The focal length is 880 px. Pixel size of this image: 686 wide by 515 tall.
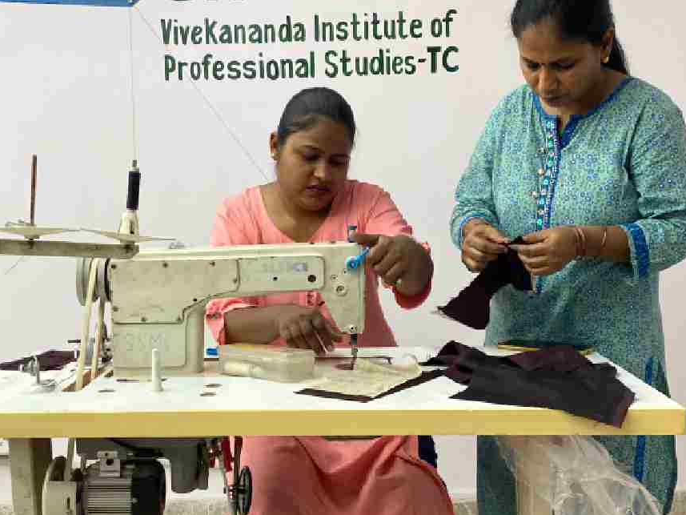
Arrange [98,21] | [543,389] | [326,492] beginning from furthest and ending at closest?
1. [98,21]
2. [326,492]
3. [543,389]

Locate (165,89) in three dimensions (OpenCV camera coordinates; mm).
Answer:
(-637, -603, 3115)

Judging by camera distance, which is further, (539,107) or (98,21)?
(98,21)

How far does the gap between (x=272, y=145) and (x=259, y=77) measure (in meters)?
0.97

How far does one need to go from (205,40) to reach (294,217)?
1.17 metres

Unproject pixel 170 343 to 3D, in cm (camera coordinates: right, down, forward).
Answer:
(-36, 18, 180)

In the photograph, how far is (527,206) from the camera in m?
2.04

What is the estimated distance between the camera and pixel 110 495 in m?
1.68

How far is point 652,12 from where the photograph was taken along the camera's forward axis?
123 inches

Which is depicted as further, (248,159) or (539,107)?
(248,159)

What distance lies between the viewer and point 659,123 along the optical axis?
1926 millimetres

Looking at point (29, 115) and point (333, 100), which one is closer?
point (333, 100)

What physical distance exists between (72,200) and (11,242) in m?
1.60

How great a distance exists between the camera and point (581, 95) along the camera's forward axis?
196 cm

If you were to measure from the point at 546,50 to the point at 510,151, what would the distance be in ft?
0.95

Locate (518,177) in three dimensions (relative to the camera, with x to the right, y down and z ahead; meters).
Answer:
(0.41, -0.19, 2.07)

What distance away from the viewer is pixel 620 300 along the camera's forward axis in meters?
1.99

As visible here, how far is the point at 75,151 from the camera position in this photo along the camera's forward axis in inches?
123

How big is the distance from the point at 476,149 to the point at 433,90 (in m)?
1.00

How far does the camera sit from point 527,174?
2.05 metres

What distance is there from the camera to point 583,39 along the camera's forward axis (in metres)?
1.89

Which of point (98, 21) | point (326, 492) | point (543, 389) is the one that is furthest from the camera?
point (98, 21)

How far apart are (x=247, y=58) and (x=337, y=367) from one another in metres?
1.58
